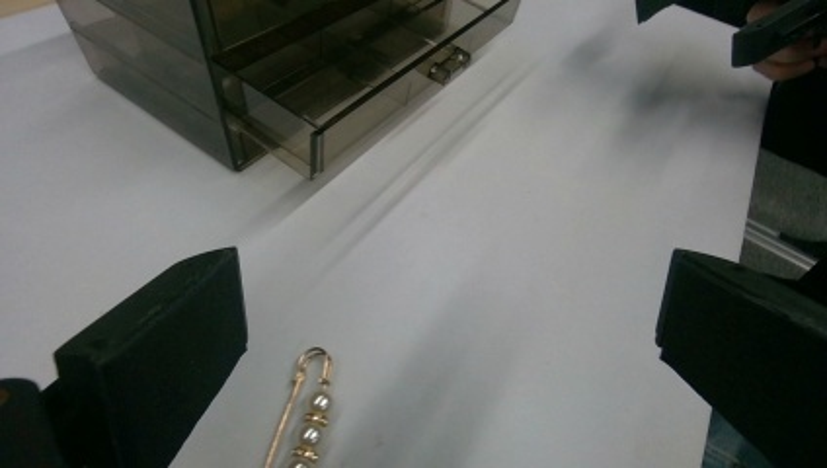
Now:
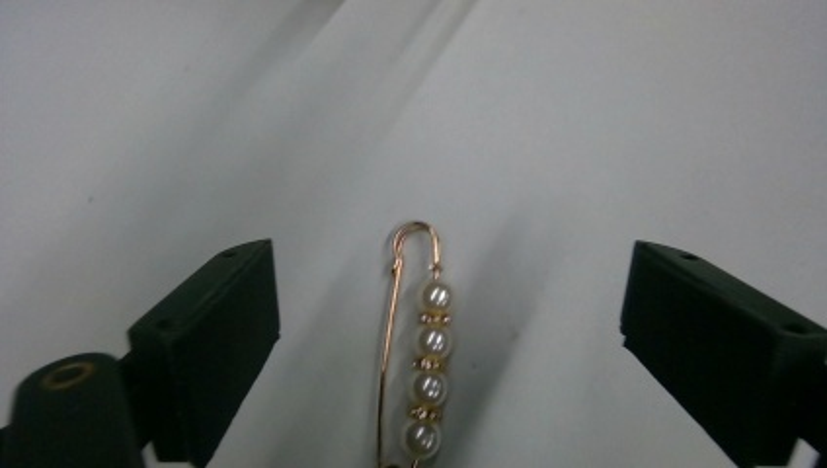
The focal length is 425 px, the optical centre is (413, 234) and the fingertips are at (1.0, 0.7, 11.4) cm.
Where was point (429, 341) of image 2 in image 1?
[306, 435]
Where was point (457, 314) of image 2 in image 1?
[337, 423]
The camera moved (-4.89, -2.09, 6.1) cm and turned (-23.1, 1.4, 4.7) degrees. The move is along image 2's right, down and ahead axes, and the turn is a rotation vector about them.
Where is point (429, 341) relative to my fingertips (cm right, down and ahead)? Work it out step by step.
Match in image 1: (306, 435)
Lens distortion: small
With the camera's turn undone = (306, 435) rotated by (23.1, -1.4, -4.7) degrees = (315, 259)
Parallax in x = 315 - 429 = -114 px
Pixels from centre = 315 - 413 = -98 px
Depth = (focal length * move right - pixels from centre * move ahead) / parallax = (425 * (-4.89) - (-98) * 6.1) / (-114) = (-2078.25 - (-597.8)) / (-114) = -1480.45 / (-114) = 13.0 cm
Right of the camera = (x - centre x) * depth / focal length = (429 - 413) * 13.0 / 425 = 0.5 cm
Down from the camera = (y - centre y) * depth / focal length = (341 - 234) * 13.0 / 425 = 3.3 cm
Offset = (right, down, depth) - fingertips = (0.5, 3.3, 13.0) - (1.0, 0.7, 11.4) = (-0.5, 2.6, 1.6) cm
Between the fingers? no
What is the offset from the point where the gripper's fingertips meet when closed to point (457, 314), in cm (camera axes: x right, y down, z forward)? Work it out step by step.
Match in image 1: (337, 423)
Lens distortion: small
With the camera's turn undone = (337, 423) rotated by (23.1, -1.4, -4.7) degrees = (341, 246)
Parallax in x = 341 - 457 = -116 px
Pixels from centre = 341 - 413 = -72 px
Depth = (focal length * move right - pixels from centre * move ahead) / parallax = (425 * (-4.89) - (-72) * 6.1) / (-116) = (-2078.25 - (-439.2)) / (-116) = -1639.05 / (-116) = 14.1 cm
Right of the camera = (x - centre x) * depth / focal length = (457 - 413) * 14.1 / 425 = 1.5 cm
Down from the camera = (y - centre y) * depth / focal length = (314 - 234) * 14.1 / 425 = 2.7 cm
Offset = (right, down, depth) - fingertips = (1.5, 2.7, 14.1) - (1.0, 0.7, 11.4) = (0.5, 2.0, 2.7) cm
Between the fingers? no
